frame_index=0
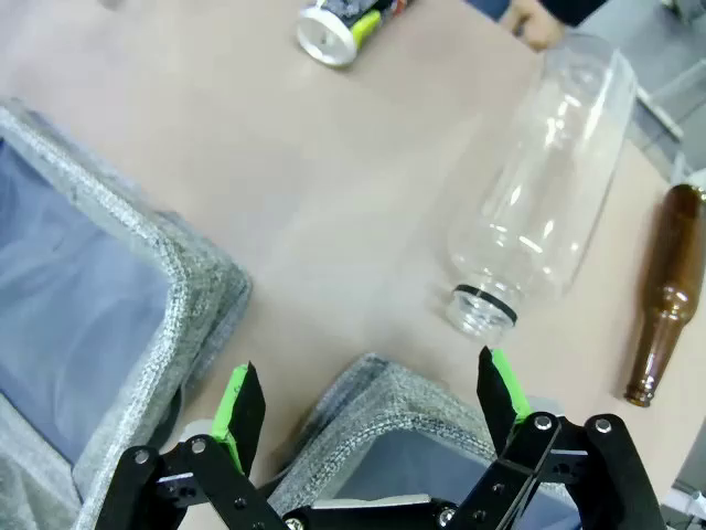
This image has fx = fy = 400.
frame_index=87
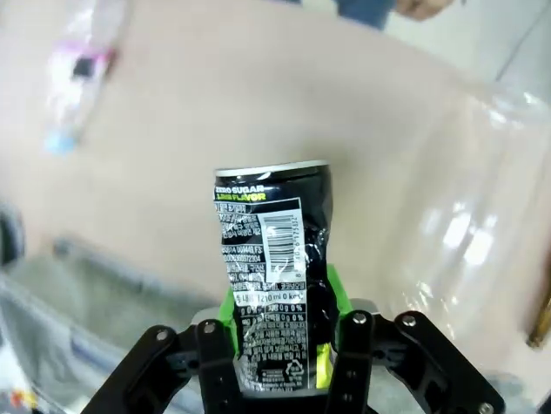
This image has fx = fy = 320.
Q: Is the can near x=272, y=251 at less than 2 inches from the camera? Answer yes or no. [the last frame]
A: No
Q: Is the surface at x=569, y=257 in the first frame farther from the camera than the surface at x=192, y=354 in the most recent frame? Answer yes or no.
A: Yes
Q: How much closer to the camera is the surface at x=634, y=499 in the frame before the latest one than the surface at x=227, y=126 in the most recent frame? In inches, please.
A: 8.1 inches
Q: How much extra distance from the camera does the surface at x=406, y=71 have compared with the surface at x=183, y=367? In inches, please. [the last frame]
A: 5.4 inches
